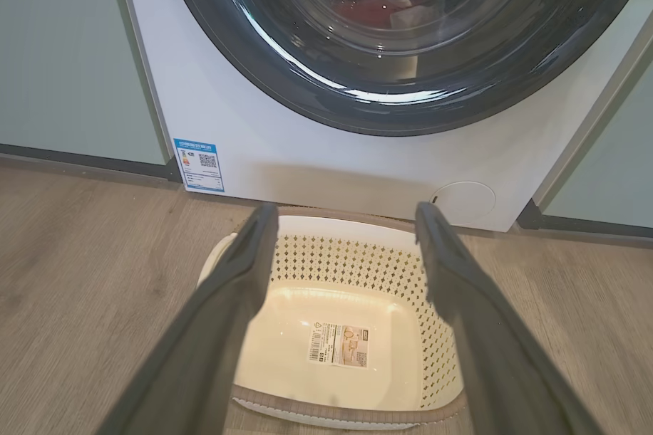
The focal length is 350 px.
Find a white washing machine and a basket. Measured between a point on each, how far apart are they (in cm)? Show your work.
White washing machine: at (383, 60), depth ≈ 43.9 cm
Basket: at (348, 368), depth ≈ 47.5 cm
Gap in the image plane ≈ 41.0 cm
Depth gap = 47.5 − 43.9 = 3.6 cm
Distance = √(gap in the image plane² + depth gap²) = √(41.0² + 3.6²) = 41.2 cm
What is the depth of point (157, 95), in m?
0.520
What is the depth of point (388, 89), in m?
0.442
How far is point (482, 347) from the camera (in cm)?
6.7
